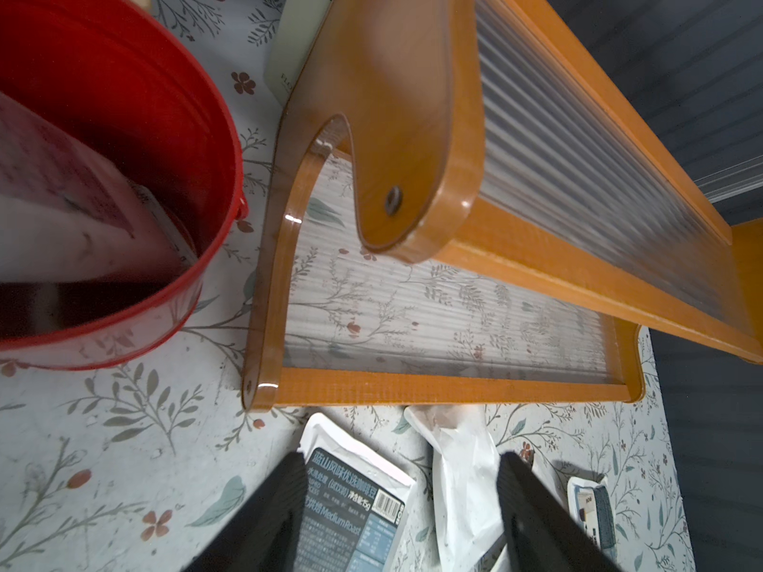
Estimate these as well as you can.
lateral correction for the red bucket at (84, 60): left
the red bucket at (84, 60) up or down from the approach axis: up
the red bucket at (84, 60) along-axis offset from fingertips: 6.4 cm
